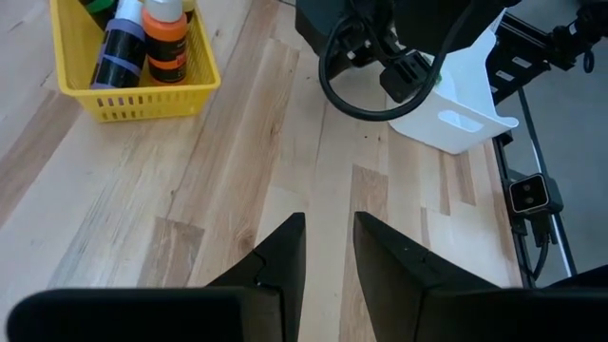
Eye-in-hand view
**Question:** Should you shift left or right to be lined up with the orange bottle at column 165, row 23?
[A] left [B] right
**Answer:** A

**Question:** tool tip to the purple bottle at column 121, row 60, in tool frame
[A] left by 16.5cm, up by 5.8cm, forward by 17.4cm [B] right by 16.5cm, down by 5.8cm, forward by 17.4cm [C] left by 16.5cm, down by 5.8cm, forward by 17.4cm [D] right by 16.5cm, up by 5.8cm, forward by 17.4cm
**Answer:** A

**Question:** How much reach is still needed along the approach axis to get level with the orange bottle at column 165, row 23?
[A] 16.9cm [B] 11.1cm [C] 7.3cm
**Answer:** A

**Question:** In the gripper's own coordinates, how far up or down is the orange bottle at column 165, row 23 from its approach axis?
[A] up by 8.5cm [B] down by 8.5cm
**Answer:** A

